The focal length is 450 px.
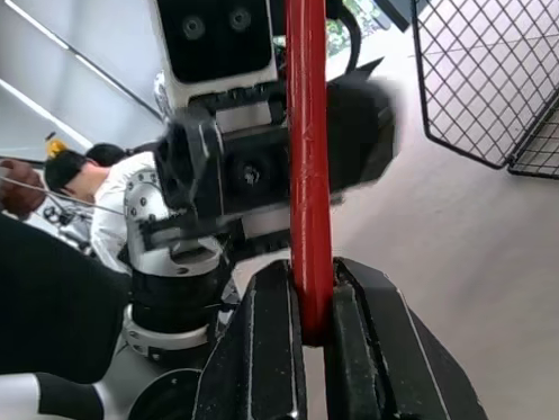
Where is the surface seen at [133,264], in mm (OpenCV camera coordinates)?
(-97, 36, 288)

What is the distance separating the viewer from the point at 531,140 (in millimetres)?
330

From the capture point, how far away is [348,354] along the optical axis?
66mm

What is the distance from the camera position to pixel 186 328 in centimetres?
28.8

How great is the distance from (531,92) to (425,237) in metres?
0.14

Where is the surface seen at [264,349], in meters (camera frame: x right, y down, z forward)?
(-0.002, 0.021, 0.065)

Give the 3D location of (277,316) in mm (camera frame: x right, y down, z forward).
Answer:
(0, 17, 71)

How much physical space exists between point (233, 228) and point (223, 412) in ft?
0.34

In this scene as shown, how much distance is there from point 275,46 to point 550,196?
0.21m

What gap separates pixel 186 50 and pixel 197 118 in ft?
0.14

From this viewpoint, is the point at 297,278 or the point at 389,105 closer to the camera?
the point at 297,278

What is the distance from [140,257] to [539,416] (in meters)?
0.23

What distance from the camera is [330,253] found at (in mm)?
84

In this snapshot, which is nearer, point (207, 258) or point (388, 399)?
point (388, 399)

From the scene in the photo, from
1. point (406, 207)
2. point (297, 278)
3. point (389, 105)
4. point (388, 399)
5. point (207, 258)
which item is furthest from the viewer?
point (406, 207)

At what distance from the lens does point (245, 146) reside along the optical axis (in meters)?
0.14

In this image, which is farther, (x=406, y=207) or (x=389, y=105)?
(x=406, y=207)

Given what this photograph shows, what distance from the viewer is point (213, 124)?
0.455 feet

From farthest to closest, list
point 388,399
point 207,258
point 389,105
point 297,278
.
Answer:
point 207,258 → point 389,105 → point 297,278 → point 388,399

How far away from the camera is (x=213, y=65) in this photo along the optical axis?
0.18m

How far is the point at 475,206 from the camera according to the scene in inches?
13.22

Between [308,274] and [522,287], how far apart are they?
8.94 inches

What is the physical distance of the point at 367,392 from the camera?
0.06 metres
